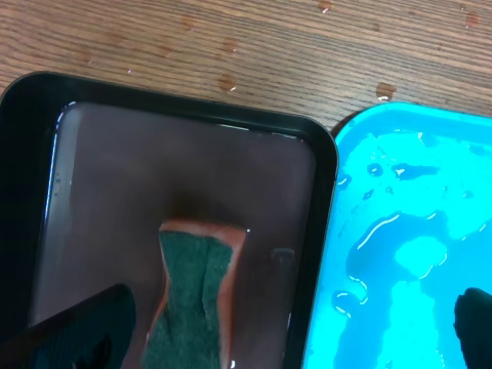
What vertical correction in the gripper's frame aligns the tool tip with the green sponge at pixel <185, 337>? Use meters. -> It's 0.101 meters down in the gripper's frame.
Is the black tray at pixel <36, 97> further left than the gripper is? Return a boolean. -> true
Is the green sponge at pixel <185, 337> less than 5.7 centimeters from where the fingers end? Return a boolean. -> false
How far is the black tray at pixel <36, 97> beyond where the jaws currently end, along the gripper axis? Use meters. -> The black tray at pixel <36, 97>: 0.124 meters.
